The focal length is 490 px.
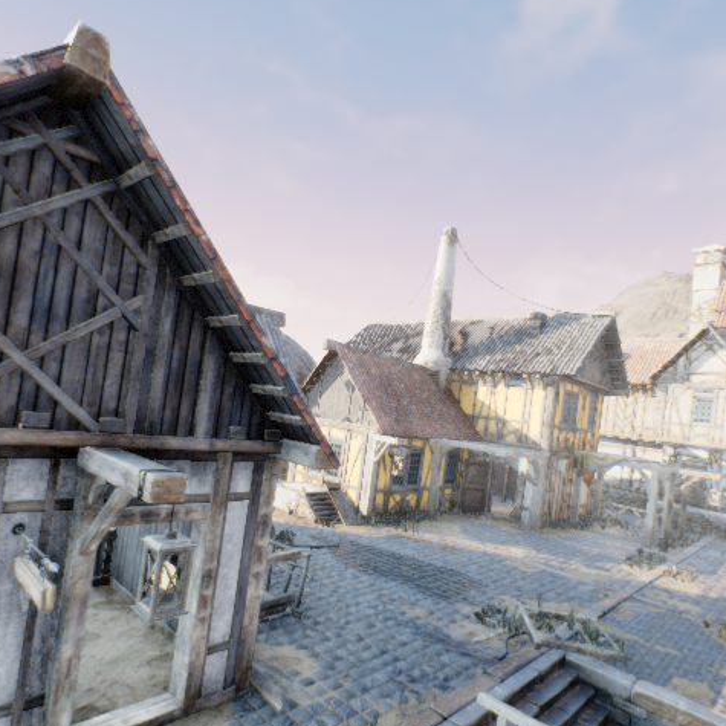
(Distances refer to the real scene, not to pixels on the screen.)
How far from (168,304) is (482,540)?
13505mm

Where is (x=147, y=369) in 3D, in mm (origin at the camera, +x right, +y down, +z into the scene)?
(-2041, 75, 4617)

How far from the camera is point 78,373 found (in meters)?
4.19

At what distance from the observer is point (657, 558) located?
15350 millimetres

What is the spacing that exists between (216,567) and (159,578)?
2.20m

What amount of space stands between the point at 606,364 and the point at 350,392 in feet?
40.9

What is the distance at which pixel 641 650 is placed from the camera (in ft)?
28.2

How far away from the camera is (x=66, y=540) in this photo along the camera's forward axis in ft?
14.3

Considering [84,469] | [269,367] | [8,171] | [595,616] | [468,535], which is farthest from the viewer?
[468,535]

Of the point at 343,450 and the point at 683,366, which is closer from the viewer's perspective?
the point at 343,450

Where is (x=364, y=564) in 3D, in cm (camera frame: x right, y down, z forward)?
(3, 481, 1128)

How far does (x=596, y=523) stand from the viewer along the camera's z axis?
69.7ft

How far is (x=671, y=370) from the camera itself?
25.7 m

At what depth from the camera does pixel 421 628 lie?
26.9ft

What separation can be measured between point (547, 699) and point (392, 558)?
5595mm

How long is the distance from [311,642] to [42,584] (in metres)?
4.91

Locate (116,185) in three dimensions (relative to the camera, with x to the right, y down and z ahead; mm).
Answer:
(-2154, -1532, 4368)

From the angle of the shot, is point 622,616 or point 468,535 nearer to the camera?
point 622,616

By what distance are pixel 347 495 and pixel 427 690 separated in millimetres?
10033

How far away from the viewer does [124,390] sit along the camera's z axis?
4.47 metres

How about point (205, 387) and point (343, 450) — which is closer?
point (205, 387)

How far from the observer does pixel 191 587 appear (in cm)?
536

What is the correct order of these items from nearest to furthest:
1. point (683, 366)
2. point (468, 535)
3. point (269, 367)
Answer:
point (269, 367), point (468, 535), point (683, 366)
